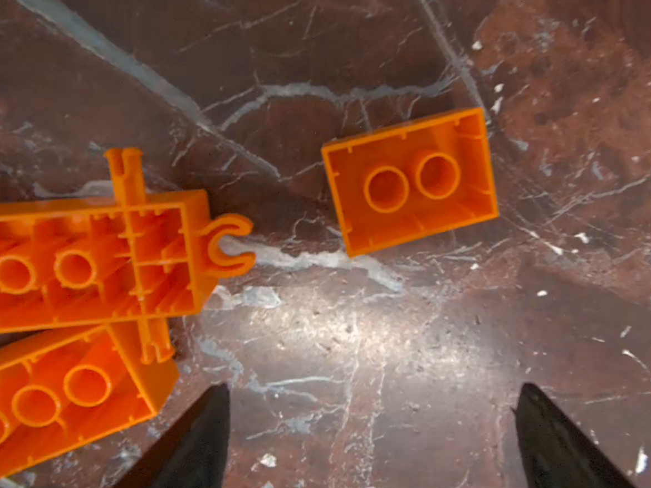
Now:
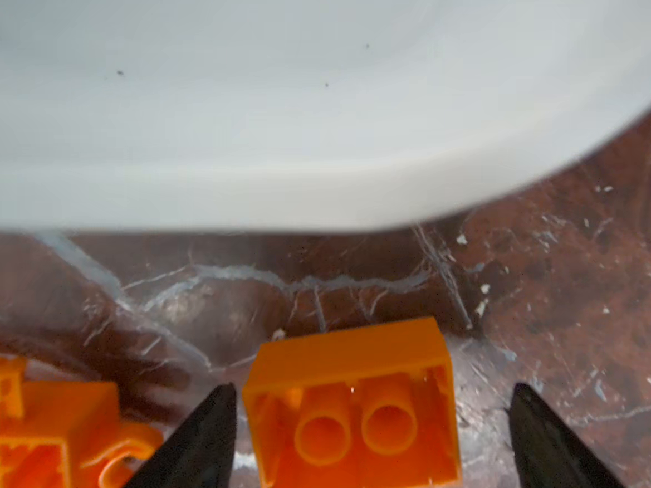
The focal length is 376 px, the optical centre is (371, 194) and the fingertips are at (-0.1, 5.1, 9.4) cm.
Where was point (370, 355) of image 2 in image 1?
[416, 125]
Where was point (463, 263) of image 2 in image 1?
[479, 66]
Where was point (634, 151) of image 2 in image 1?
out of view
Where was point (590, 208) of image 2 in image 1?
[577, 9]
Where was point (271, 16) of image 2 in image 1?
out of view
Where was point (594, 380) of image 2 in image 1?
[591, 162]
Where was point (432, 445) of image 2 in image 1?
[473, 186]
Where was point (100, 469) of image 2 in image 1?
[208, 239]
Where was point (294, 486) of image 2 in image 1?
[367, 230]
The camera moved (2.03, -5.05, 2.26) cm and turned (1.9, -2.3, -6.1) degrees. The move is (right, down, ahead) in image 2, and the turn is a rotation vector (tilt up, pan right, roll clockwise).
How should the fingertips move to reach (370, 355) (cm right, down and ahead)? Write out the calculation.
In image 1: (416, 125)
Lens distortion: small
With the camera's turn undone = (416, 125) rotated by (-1.9, 2.3, 6.1) degrees = (438, 143)
Shift in y = 143 - 355 = -212 px
Pixels from centre = 143 - 194 = -51 px
Depth = (focal length * move down - pixels from centre * move ahead) / shift = (376 * (-5.05) - (-51) * 2.26) / (-212) = (-1898.8 - (-115.26)) / (-212) = -1783.54 / (-212) = 8.4 cm
Right of the camera ≈ 0.0 cm
Down from the camera ≈ 3.4 cm
Offset = (right, down, depth) - fingertips = (0.0, 3.4, 8.4) - (-0.1, 5.1, 9.4) = (0.1, -1.7, -1.0) cm
Would the fingertips close on that exact spot? no
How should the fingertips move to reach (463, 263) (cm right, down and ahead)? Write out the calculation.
In image 1: (479, 66)
Lens distortion: small, but non-square pixels can throw off triangulation
Depth by eye ≈ 10.6 cm
Right of the camera = (x - centre x) * depth / focal length = (463 - 371) * 10.6 / 376 = 2.6 cm
Down from the camera = (y - centre y) * depth / focal length = (263 - 194) * 10.6 / 376 = 1.9 cm
Offset = (right, down, depth) - fingertips = (2.6, 1.9, 10.6) - (-0.1, 5.1, 9.4) = (2.7, -3.2, 1.2) cm
Would the fingertips close on that exact spot? no
